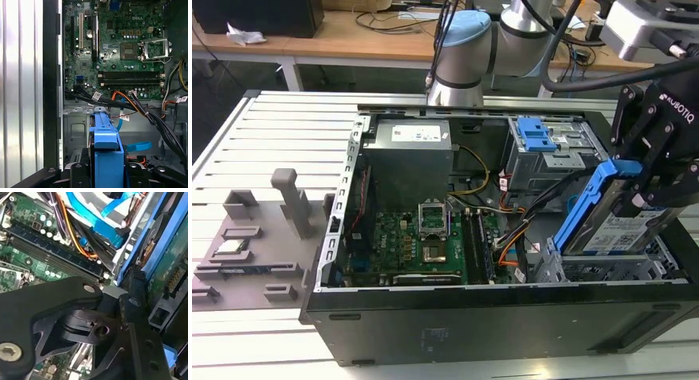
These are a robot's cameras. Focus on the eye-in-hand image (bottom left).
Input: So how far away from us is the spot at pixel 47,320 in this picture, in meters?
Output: It's 0.09 m away.
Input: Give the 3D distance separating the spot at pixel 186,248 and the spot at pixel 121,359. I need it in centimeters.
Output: I get 6 cm.
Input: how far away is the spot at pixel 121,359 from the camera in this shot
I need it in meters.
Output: Depth: 0.09 m.
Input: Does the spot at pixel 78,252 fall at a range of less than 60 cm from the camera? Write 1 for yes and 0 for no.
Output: 1
